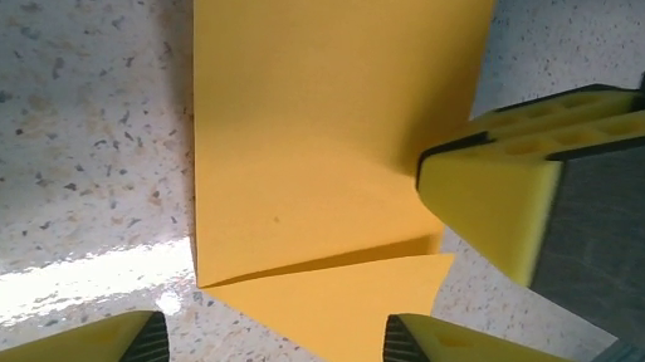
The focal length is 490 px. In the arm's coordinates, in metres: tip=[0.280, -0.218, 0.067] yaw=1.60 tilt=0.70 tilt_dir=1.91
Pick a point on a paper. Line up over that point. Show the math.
Paper: pixel (337, 64)
Where the gripper would land: (148, 233)
Error right in the image ≈ 0.051 m
Error up in the image ≈ 0.046 m
Image right, in the arm's axes = (cos(yaw), sin(yaw)) = (cos(1.60), sin(1.60)) = (-0.029, 1.000)
Image up, in the arm's axes = (-sin(yaw), cos(yaw)) = (-1.000, -0.029)
Move = error right · image right + error up · image up = 0.051 · (-0.029, 1.000) + 0.046 · (-1.000, -0.029) = (-0.047, 0.050) m
Goal = tip + move = (0.280, -0.218) + (-0.047, 0.050) = (0.233, -0.168) m
Length of the move = √((-0.047)² + 0.050²) = 0.069 m
Lined up before moving (within 0.02 m)? 0.069 ≥ 0.02, so no
